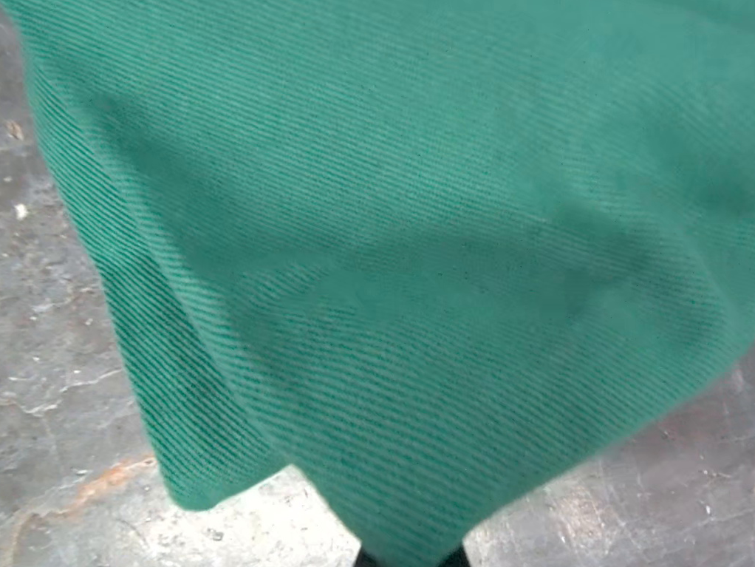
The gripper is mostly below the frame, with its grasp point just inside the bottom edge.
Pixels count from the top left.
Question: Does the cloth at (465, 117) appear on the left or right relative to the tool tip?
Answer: right

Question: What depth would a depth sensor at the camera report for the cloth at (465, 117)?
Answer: 12.8 centimetres

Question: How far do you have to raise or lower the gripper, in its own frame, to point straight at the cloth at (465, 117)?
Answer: 6.5 centimetres up

